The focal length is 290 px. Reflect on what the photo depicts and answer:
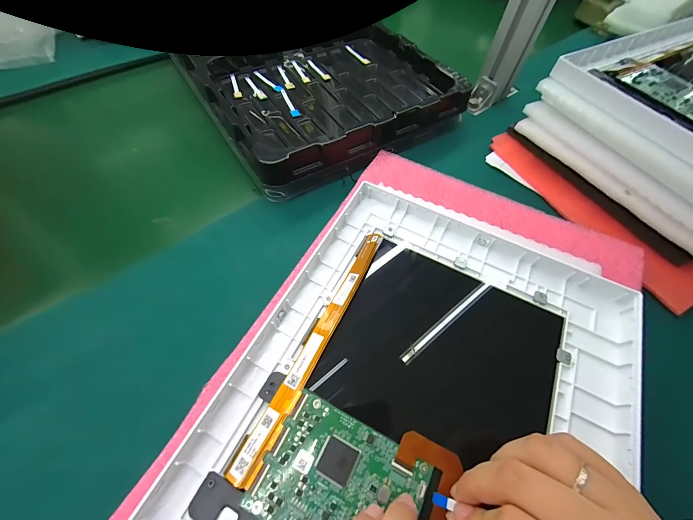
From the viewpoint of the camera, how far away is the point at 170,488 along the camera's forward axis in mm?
178

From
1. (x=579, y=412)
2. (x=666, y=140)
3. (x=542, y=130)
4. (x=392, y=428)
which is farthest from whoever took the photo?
(x=392, y=428)

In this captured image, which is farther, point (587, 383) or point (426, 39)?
point (426, 39)

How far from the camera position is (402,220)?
0.285 metres

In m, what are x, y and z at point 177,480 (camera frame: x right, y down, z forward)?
(-0.104, 0.135, 0.179)

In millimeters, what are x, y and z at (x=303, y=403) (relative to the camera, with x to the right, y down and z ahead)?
(-28, 96, 195)

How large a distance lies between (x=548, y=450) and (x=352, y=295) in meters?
0.146

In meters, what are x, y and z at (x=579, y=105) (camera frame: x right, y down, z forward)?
(0.252, -0.167, 0.317)

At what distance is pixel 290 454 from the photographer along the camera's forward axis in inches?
7.12

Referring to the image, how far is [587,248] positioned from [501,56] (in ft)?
0.960

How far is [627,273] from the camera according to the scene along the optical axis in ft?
0.910

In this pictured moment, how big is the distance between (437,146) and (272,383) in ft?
1.188

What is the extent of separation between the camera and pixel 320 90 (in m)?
0.410

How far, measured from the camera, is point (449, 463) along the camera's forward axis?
0.184 m

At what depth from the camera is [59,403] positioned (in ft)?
1.082

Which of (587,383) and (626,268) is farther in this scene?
(626,268)

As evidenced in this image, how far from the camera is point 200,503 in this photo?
17.2 centimetres

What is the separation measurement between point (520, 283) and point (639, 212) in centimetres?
16.2

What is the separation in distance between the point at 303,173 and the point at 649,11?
25.70 inches

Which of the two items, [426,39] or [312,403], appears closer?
[312,403]

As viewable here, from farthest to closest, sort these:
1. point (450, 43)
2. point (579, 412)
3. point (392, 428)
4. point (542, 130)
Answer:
point (450, 43)
point (392, 428)
point (542, 130)
point (579, 412)

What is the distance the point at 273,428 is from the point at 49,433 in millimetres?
325

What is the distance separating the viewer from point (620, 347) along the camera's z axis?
0.229m
